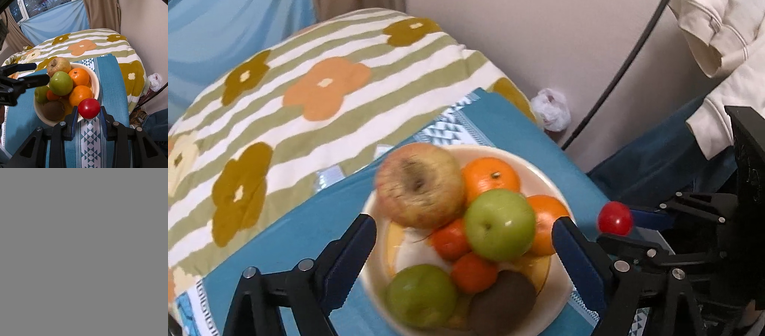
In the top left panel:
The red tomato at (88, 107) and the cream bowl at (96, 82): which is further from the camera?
That would be the cream bowl.
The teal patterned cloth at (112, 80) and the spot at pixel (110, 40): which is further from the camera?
That would be the spot at pixel (110, 40).
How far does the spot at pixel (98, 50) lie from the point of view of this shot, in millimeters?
I'd say 639mm.
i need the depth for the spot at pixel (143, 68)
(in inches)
The camera is 17.3in from the spot at pixel (143, 68).
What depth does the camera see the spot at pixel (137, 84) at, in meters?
About 0.399m from the camera.
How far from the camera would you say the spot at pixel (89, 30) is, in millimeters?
893mm.
